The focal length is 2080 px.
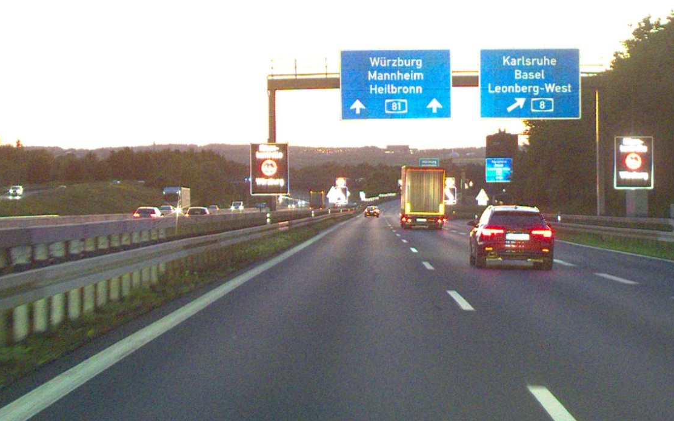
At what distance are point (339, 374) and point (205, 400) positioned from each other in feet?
7.80

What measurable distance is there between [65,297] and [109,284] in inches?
155

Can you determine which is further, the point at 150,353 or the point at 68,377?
the point at 150,353

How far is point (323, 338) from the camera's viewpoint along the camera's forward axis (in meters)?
21.8

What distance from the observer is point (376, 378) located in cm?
1713

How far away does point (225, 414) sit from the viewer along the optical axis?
1426 centimetres

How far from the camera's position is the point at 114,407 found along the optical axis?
48.7ft

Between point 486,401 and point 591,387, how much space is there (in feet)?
6.36

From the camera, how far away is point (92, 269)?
76.0 ft

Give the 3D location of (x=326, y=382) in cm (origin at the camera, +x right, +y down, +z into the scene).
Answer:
(-8, 139, 1687)

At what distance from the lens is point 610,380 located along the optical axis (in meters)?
17.3

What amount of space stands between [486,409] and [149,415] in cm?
242

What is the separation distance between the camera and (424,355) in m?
19.6

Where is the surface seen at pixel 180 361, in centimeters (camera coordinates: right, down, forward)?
(-139, 134, 1856)

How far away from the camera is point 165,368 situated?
1788cm

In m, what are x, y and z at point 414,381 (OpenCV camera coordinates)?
(0.63, 1.39, 16.87)

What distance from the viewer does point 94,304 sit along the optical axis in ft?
86.2

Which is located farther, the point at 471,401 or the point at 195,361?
the point at 195,361

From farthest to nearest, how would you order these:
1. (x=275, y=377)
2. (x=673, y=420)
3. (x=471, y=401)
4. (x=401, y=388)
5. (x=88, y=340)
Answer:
(x=88, y=340) > (x=275, y=377) > (x=401, y=388) > (x=471, y=401) > (x=673, y=420)

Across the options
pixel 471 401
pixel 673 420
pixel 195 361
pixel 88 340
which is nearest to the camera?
pixel 673 420

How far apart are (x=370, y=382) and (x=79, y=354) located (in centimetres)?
390

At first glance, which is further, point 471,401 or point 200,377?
point 200,377

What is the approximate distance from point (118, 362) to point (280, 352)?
184 centimetres
